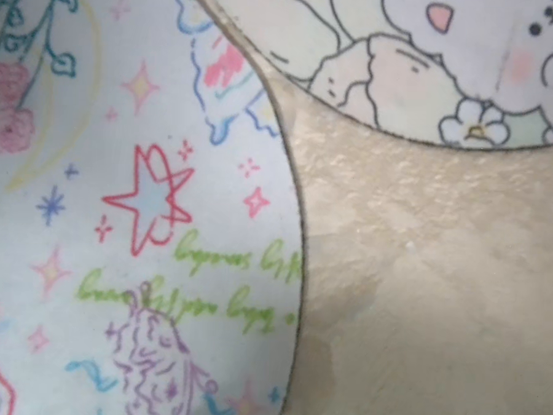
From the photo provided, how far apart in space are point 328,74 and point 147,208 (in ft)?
0.192

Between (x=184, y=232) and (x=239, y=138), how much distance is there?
2.7 cm

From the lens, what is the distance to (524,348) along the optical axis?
90 millimetres

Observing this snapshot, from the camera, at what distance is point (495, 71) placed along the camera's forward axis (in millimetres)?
103

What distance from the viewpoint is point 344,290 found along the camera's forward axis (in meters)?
0.105

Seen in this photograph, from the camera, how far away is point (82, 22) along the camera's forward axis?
0.450 feet

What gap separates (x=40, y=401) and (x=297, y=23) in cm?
11.3

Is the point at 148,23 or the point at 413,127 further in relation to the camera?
the point at 148,23

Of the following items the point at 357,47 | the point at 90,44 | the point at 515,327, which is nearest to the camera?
the point at 515,327

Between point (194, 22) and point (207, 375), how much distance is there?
0.089m

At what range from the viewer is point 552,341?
8.8 cm

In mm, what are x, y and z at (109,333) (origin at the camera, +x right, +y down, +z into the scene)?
(-41, 30, 118)

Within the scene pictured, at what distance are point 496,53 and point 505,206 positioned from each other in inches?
1.54

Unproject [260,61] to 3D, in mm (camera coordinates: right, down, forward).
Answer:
(-3, -38, 123)

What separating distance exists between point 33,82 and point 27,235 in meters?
0.040

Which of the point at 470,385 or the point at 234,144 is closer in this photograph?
the point at 470,385

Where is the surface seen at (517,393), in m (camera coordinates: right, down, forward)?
(0.058, 0.043, 0.089)

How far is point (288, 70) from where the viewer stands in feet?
0.388

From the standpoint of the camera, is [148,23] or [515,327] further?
[148,23]

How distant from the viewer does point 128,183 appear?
0.124m

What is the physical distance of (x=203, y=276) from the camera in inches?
4.49

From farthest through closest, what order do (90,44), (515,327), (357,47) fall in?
(90,44) > (357,47) > (515,327)

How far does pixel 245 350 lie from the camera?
0.351ft
